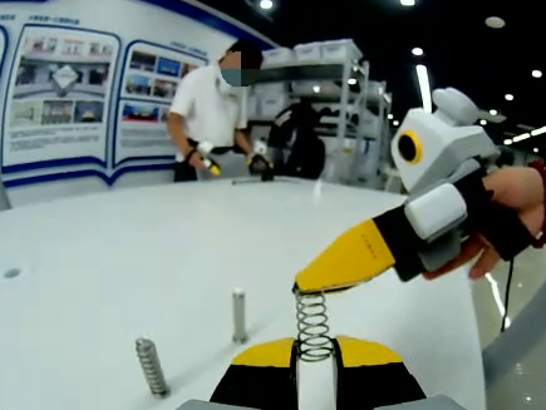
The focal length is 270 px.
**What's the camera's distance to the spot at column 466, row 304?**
0.30 metres

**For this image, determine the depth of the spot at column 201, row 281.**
0.36 metres

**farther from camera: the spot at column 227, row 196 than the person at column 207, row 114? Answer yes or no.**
No

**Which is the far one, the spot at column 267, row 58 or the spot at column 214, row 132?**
The spot at column 267, row 58

